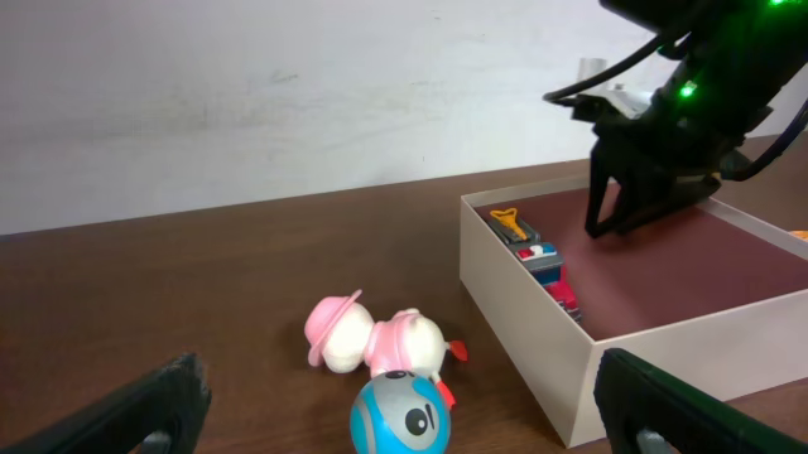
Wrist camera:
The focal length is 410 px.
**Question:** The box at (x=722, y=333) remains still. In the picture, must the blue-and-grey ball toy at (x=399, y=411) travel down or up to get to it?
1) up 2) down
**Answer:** 1

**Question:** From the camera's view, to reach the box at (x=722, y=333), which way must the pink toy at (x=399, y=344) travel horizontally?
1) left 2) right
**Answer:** 2

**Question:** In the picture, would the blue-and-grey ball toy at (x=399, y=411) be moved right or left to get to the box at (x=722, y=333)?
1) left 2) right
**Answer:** 2

